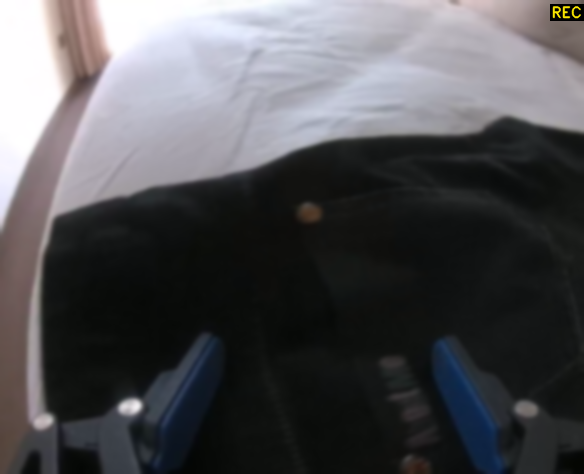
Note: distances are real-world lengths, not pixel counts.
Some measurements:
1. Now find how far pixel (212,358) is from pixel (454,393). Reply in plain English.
Looks like 82mm.
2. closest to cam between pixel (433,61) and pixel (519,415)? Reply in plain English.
Pixel (519,415), by the look of it.
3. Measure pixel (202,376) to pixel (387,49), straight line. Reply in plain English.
I get 521mm.
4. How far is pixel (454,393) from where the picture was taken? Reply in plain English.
Estimated at 85mm.
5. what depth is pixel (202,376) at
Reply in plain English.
It's roughly 97mm from the lens.
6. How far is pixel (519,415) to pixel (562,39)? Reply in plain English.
1244mm or so.
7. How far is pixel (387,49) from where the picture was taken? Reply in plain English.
449mm from the camera.
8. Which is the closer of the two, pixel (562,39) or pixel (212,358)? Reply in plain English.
Pixel (212,358) sits closer.
